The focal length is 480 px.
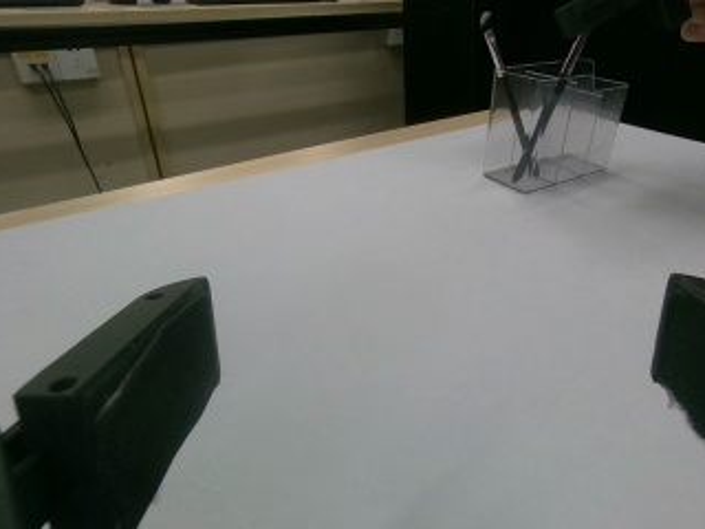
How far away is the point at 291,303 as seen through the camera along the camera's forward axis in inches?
11.62

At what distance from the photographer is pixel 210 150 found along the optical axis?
155.9 centimetres

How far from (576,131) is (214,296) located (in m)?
0.34

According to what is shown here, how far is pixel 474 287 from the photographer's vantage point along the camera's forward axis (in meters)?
0.30

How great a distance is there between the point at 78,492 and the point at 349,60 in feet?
5.90

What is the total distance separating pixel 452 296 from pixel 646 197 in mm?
252

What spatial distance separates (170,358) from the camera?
0.255 ft

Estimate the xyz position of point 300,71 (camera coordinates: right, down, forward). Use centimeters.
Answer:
(-16.9, -64.3, 160.8)

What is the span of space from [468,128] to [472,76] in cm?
83.0

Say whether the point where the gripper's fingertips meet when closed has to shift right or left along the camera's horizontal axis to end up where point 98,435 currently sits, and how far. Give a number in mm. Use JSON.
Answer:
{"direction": "left", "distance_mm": 50}

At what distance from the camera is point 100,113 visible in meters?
1.34

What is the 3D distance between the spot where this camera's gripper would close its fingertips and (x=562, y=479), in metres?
0.13

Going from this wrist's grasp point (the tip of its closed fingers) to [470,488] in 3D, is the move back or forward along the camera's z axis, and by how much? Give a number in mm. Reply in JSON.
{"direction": "forward", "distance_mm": 74}

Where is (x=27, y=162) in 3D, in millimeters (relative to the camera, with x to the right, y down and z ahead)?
(-829, -263, 1284)

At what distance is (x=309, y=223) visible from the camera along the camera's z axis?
1.259 feet

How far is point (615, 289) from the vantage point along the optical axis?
0.30 metres

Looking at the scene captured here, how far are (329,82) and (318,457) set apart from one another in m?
1.65

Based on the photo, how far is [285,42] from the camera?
154.5cm

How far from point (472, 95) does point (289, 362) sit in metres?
1.28

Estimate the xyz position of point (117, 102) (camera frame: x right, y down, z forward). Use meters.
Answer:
(-0.639, -0.444, 1.355)

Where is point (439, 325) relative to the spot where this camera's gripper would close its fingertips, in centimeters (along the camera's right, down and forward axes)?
(3.2, 2.7, 16.1)

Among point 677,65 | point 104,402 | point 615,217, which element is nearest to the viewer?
point 104,402

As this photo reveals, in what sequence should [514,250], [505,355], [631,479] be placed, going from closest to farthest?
[631,479]
[505,355]
[514,250]

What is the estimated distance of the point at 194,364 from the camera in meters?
0.09

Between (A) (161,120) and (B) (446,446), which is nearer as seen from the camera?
(B) (446,446)

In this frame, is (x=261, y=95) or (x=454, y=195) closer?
(x=454, y=195)

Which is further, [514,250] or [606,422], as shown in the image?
[514,250]
